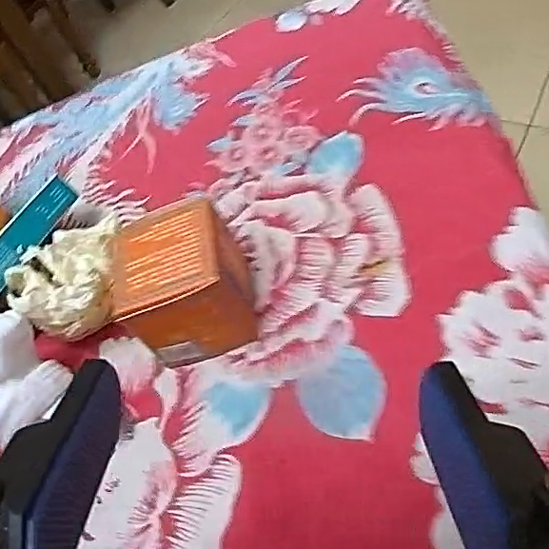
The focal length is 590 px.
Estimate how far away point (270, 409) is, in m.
0.22
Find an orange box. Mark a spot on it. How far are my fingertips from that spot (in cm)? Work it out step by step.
Where the fingertips would meet: at (279, 381), depth ≈ 12.9 cm
Orange box: at (181, 283), depth ≈ 21.6 cm
Forward = object depth - fingertip depth = 21.6 - 12.9 = 8.7 cm
Right of the fingertips ≈ -3.6 cm
Down from the fingertips ≈ -1.3 cm
Distance = √(forward² + right² + down²) = √(8.7² + (-3.6)² + (-1.3)²) = 9.5 cm
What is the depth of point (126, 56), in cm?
177.1
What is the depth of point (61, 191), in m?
0.31
